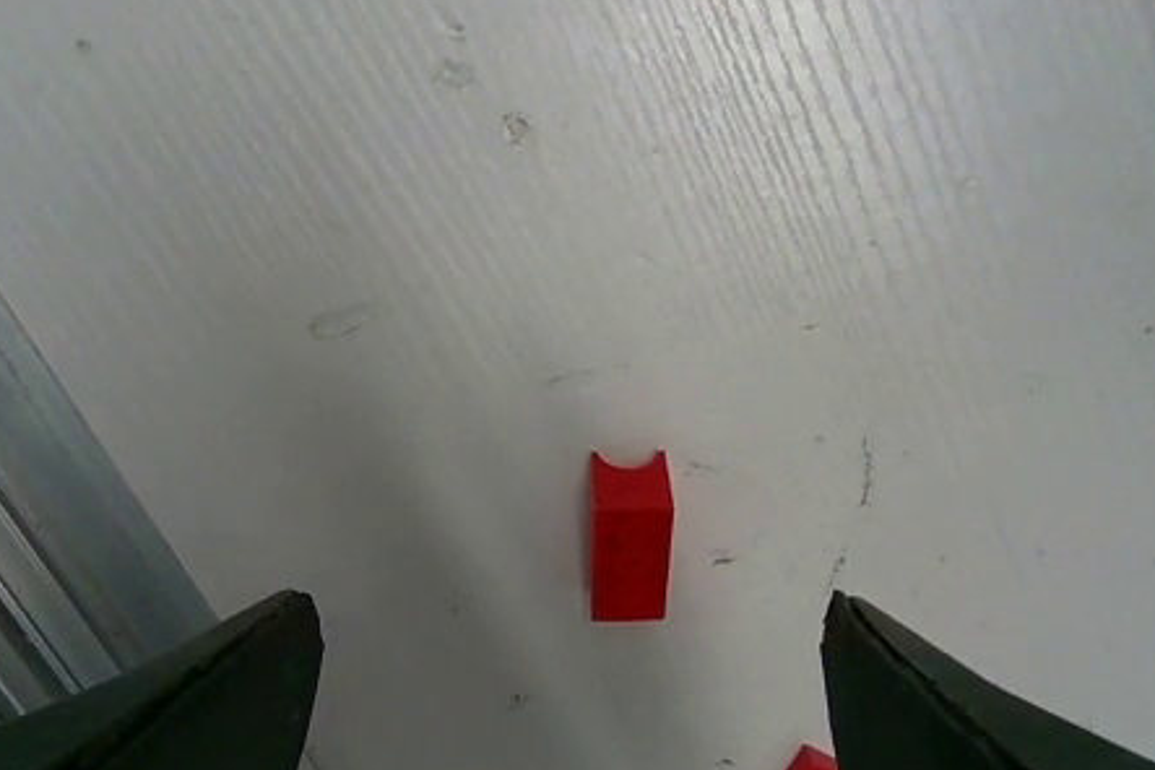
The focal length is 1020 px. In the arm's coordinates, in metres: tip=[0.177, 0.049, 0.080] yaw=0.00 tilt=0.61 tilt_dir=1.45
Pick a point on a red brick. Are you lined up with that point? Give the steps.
Red brick: pixel (625, 534)
Going straight down, the gripper lands at: (555, 484)
Offset right in the picture ≈ 0.014 m
Offset up in the picture ≈ -0.007 m
Picture right, in the arm's axes = (cos(yaw), sin(yaw)) = (cos(0.00), sin(0.00)) = (1.000, 0.000)
Picture up, in the arm's axes = (-sin(yaw), cos(yaw)) = (0.000, 1.000)
Move = offset right · picture right + offset up · picture up = 0.014 · (1.000, 0.000) + (-0.007) · (0.000, 1.000) = (0.014, -0.007) m
Target = tip + move = (0.177, 0.049) + (0.014, -0.007) = (0.191, 0.042) m
Distance to move = √(0.014² + (-0.007)²) = 0.016 m
Lined up (within 0.02 m)? 0.016 < 0.02, so yes
